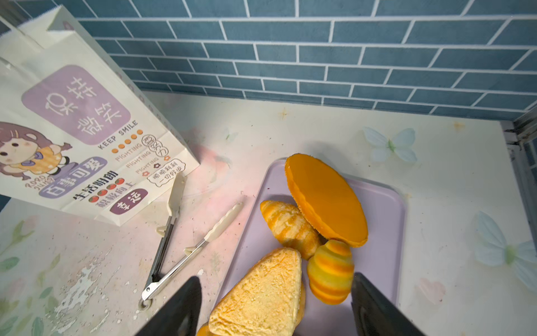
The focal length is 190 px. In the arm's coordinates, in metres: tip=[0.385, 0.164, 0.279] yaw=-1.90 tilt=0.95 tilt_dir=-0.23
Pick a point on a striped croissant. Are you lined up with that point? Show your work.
Striped croissant: pixel (331, 270)
Spot straight below the gripper: (291, 281)
Error right in the picture: about 0.057 m
Error up in the picture: about 0.013 m
Picture right, in the arm's axes = (cos(yaw), sin(yaw)) = (cos(-1.90), sin(-1.90)) = (-0.323, -0.946)
Picture up, in the arm's axes = (-sin(yaw), cos(yaw)) = (0.946, -0.323)
Move = error right * picture right + error up * picture up = 0.057 * (-0.323, -0.946) + 0.013 * (0.946, -0.323) = (-0.006, -0.058) m
Target = tip + move = (0.385, 0.164) + (-0.006, -0.058) = (0.379, 0.106) m
Length of the move = sqrt((-0.006)^2 + (-0.058)^2) = 0.058 m
Lined up (within 0.02 m)? 0.058 >= 0.02, so no
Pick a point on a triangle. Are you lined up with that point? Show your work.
Triangle: pixel (261, 290)
Spot straight below the gripper: (291, 281)
Error right in the picture: about -0.042 m
Error up in the picture: about -0.010 m
Picture right, in the arm's axes = (cos(yaw), sin(yaw)) = (cos(-1.90), sin(-1.90)) = (-0.323, -0.946)
Picture up, in the arm's axes = (-sin(yaw), cos(yaw)) = (0.946, -0.323)
Move = error right * picture right + error up * picture up = -0.042 * (-0.323, -0.946) + (-0.010) * (0.946, -0.323) = (0.004, 0.043) m
Target = tip + move = (0.385, 0.164) + (0.004, 0.043) = (0.389, 0.207) m
Length of the move = sqrt(0.004^2 + 0.043^2) = 0.043 m
Lined up (within 0.02 m)? 0.043 >= 0.02, so no
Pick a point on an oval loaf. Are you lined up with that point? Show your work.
Oval loaf: pixel (325, 200)
Spot straight below the gripper: (291, 281)
Error right in the picture: about 0.062 m
Error up in the picture: about 0.110 m
Picture right, in the arm's axes = (cos(yaw), sin(yaw)) = (cos(-1.90), sin(-1.90)) = (-0.323, -0.946)
Picture up, in the arm's axes = (-sin(yaw), cos(yaw)) = (0.946, -0.323)
Move = error right * picture right + error up * picture up = 0.062 * (-0.323, -0.946) + 0.110 * (0.946, -0.323) = (0.084, -0.094) m
Target = tip + move = (0.385, 0.164) + (0.084, -0.094) = (0.469, 0.070) m
Length of the move = sqrt(0.084^2 + (-0.094)^2) = 0.126 m
Lined up (within 0.02 m)? 0.126 >= 0.02, so no
